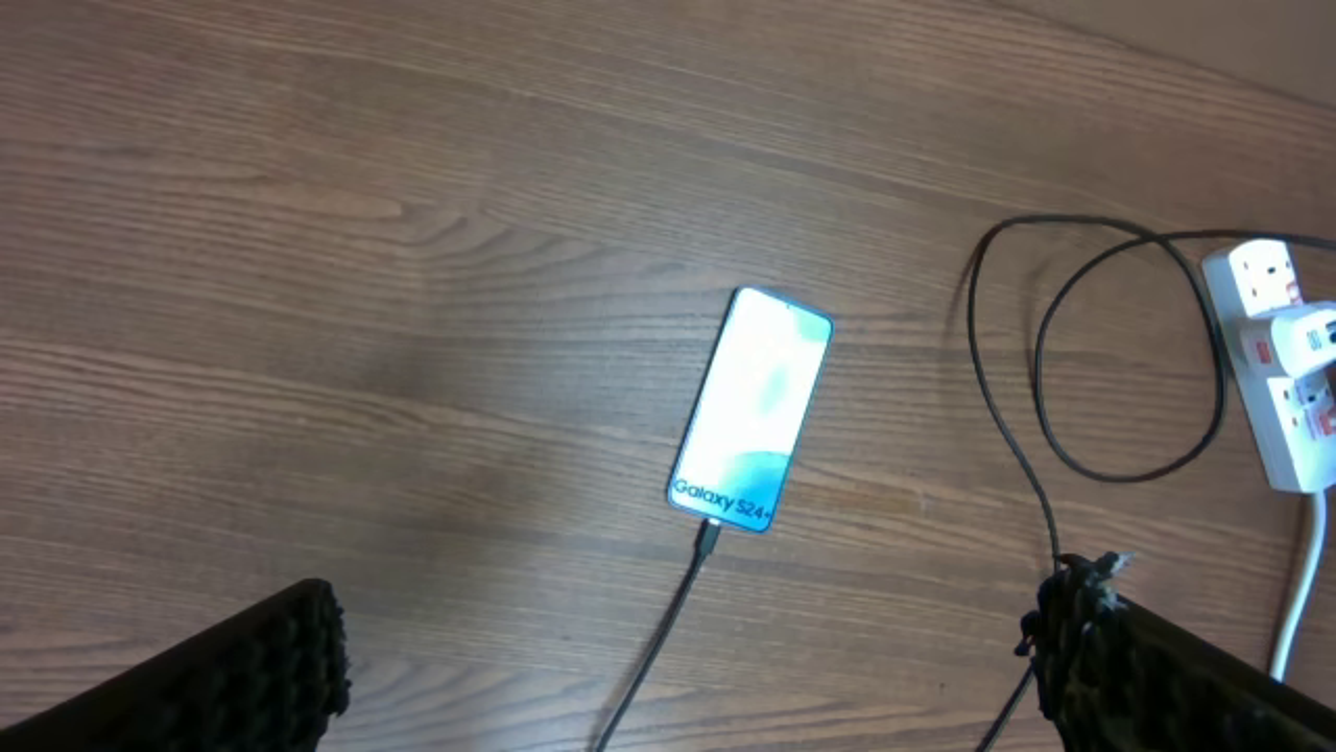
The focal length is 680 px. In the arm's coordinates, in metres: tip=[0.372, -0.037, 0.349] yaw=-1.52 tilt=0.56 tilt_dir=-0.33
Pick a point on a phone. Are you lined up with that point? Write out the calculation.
Phone: pixel (725, 487)
Going straight down, the gripper lands at: (542, 461)
Error right in the picture ≈ 0.121 m
Error up in the picture ≈ -0.017 m
Picture right, in the arm's axes = (cos(yaw), sin(yaw)) = (cos(-1.52), sin(-1.52)) = (0.051, -0.999)
Picture up, in the arm's axes = (-sin(yaw), cos(yaw)) = (0.999, 0.051)
Move = error right × picture right + error up × picture up = 0.121 × (0.051, -0.999) + (-0.017) × (0.999, 0.051) = (-0.011, -0.122) m
New position = tip + move = (0.372, -0.037) + (-0.011, -0.122) = (0.361, -0.159) m
Distance to move = √((-0.011)² + (-0.122)²) = 0.122 m
Lined up (within 0.02 m)? 0.122 ≥ 0.02, so no
